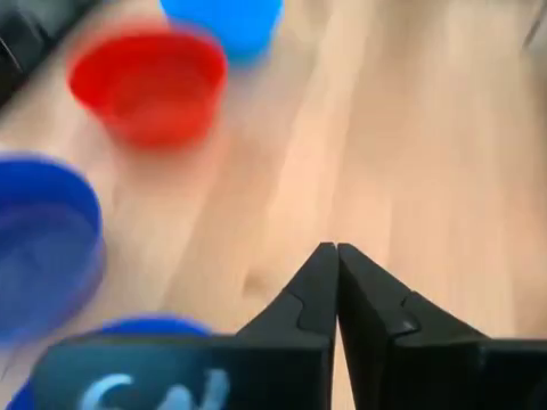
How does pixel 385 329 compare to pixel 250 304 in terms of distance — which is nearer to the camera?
pixel 385 329

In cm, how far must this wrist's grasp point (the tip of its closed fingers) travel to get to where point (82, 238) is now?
25.1

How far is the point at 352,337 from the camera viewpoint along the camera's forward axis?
0.275 feet

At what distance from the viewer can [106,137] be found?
0.36 metres

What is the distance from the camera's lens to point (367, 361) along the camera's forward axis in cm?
7.4

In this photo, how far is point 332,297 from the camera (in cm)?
7.1

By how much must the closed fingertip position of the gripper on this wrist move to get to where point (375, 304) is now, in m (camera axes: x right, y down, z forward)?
(0.000, 0.001, -0.040)

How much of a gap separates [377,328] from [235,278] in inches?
9.21

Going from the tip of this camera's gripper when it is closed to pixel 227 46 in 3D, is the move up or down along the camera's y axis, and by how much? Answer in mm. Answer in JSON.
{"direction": "up", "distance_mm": 193}

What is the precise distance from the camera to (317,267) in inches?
3.37

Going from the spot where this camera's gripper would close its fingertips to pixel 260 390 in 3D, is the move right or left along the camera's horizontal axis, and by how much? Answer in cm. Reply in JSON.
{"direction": "left", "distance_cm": 2.1}

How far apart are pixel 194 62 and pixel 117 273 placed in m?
0.22

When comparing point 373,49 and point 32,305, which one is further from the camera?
point 373,49

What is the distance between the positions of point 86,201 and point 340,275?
255 millimetres

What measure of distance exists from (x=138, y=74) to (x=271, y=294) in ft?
0.88

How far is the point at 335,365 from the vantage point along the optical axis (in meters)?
0.24

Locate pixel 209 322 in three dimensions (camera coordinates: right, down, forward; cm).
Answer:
(-4.5, 8.3, 26.5)

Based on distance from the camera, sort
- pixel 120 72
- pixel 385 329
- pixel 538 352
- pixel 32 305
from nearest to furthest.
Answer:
1. pixel 538 352
2. pixel 385 329
3. pixel 32 305
4. pixel 120 72

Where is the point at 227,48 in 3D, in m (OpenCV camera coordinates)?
(-0.050, -0.173, 0.411)

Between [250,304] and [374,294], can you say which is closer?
[374,294]

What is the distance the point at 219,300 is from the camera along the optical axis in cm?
28.0

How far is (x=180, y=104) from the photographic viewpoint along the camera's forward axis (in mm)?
380

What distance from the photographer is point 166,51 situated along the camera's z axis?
38.6 centimetres

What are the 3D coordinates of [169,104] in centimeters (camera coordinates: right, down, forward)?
(-10.4, -10.2, 38.1)

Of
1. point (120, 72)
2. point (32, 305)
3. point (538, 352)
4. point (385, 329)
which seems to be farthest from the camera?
point (120, 72)

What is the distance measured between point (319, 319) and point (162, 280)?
24.8 centimetres
